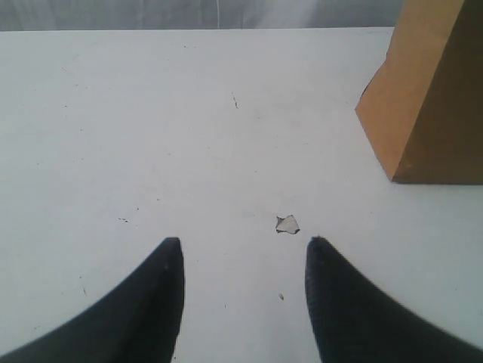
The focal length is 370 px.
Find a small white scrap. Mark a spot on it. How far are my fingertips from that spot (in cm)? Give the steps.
Where the fingertips would meet: pixel (245, 263), depth ≈ 12.0 cm
Small white scrap: pixel (287, 224), depth ≈ 34.1 cm
Ahead = object depth − fingertip depth = 34.1 − 12.0 = 22.1 cm
Right of the fingertips ≈ 4.2 cm
Down from the fingertips ≈ 2.3 cm
Straight-line distance = √(ahead² + right² + down²) = √(22.1² + 4.2² + 2.3²) = 22.6 cm
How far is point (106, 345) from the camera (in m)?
0.064
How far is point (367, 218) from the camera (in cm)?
35.3
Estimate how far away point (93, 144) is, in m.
0.426
